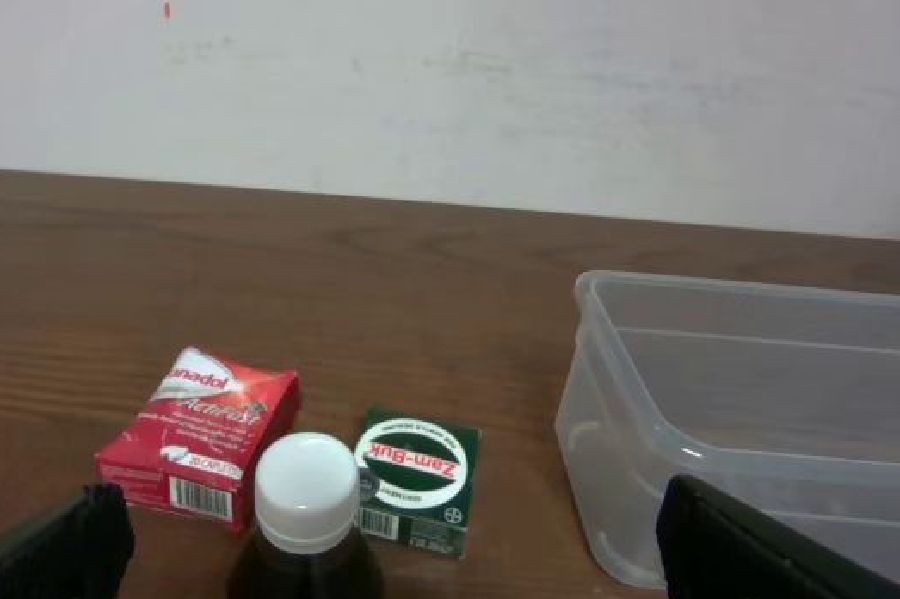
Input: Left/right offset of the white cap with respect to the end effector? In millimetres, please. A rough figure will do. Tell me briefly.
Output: 21 mm left to line up with the white cap.
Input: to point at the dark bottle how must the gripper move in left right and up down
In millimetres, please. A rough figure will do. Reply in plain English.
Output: 22 mm left and 70 mm down in the end effector's frame.
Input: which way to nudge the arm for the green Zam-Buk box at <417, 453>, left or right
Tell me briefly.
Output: Right, I think.
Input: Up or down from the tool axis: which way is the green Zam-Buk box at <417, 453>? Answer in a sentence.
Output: In the gripper frame, pointing straight at the green Zam-Buk box at <417, 453> requires the gripper to move down.
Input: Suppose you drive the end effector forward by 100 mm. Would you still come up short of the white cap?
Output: no
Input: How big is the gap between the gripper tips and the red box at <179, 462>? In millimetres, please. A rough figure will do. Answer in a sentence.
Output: I estimate 186 mm.
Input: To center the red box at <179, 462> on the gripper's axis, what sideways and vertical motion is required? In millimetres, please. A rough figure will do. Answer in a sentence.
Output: The in-plane displacement from the gripper axis to the red box at <179, 462> amounts to 91 mm left and 101 mm down.
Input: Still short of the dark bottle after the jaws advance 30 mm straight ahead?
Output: yes
